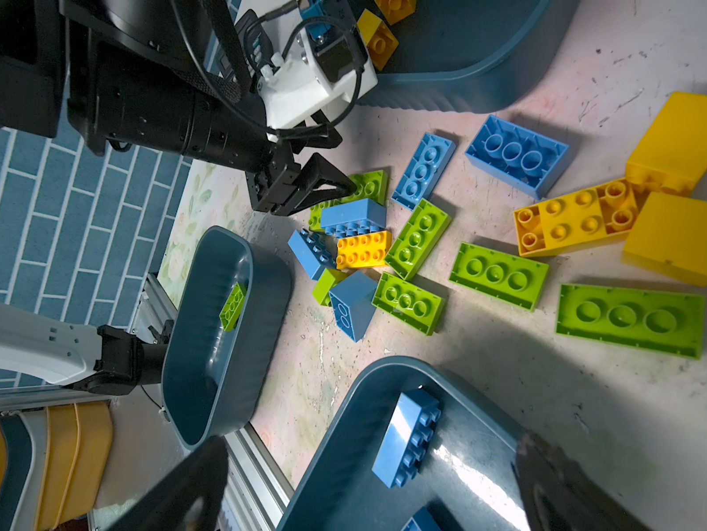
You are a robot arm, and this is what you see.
To separate the yellow brick @ (696, 124) from the gripper, is it good advice to move the yellow brick @ (696, 124) toward the camera image's left? Answer: no
Starting at the middle of the photo, does the path to the blue tub @ (215, 362) head towards or away from the left border? Answer: towards
